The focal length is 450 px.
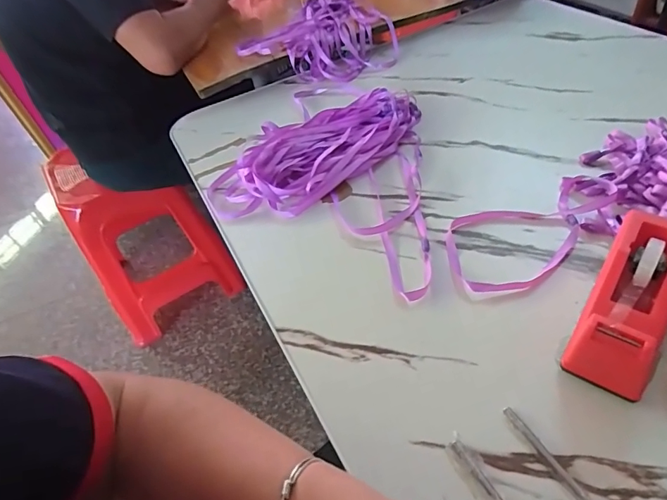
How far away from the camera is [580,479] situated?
303 mm

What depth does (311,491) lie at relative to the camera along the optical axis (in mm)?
231

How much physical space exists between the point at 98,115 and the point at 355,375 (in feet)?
2.772

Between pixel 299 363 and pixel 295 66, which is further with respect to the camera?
pixel 295 66

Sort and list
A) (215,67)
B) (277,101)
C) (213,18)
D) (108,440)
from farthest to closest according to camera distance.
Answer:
(213,18) > (215,67) > (277,101) > (108,440)

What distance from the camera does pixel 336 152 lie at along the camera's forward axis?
605 mm

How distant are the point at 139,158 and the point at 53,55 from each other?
0.239 meters

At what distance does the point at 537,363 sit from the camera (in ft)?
1.201

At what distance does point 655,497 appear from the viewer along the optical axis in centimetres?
28.5

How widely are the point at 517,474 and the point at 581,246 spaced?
24.6 cm

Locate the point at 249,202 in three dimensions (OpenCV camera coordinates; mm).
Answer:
(-103, -60, 581)

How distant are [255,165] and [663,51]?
70.0 centimetres

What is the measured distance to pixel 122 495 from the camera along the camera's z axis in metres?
0.297

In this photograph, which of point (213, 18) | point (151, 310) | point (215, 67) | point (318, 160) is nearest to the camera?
point (318, 160)

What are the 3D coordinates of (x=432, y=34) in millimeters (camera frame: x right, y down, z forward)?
(203, -435, 879)

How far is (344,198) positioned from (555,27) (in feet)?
1.941

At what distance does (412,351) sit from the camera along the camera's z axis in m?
0.399

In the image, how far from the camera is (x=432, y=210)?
522mm

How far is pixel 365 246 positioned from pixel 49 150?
4.539 feet

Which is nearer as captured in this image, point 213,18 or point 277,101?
point 277,101

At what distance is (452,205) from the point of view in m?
0.521

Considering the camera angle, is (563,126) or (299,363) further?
(563,126)

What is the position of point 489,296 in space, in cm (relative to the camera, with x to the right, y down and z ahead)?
(15.3, 4.5, 42.2)
